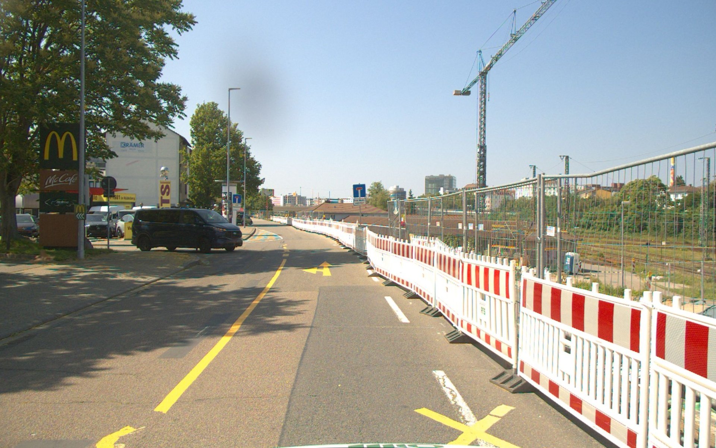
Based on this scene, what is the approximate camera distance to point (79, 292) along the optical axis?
12722 mm

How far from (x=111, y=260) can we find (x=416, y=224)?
11479 millimetres

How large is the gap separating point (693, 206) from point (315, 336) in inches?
203

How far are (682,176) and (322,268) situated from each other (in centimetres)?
1550

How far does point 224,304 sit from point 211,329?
2780mm

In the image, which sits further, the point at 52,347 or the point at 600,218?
the point at 52,347

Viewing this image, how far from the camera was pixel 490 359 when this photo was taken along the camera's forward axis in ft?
22.3

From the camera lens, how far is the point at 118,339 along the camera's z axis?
816 centimetres

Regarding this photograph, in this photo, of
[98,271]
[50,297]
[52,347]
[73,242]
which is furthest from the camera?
[73,242]

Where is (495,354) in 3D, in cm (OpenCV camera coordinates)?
(153, 149, 699)

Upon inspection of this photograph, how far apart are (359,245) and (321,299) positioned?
12.7m

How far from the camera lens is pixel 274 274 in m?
17.6

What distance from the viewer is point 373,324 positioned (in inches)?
352

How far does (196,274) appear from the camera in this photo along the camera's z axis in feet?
59.4

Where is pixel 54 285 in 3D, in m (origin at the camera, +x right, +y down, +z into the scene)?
(-7.16, 1.42, 13.94)

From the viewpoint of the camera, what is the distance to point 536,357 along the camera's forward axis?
5.36 m

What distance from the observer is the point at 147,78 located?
2305cm

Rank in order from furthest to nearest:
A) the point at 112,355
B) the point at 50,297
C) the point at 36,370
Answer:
the point at 50,297
the point at 112,355
the point at 36,370

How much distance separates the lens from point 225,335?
26.8 ft

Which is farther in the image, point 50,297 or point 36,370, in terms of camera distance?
point 50,297

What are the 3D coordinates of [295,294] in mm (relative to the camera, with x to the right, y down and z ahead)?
(-1453, 1488, 12729)

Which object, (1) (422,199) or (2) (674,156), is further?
(1) (422,199)

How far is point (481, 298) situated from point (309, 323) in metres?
2.93
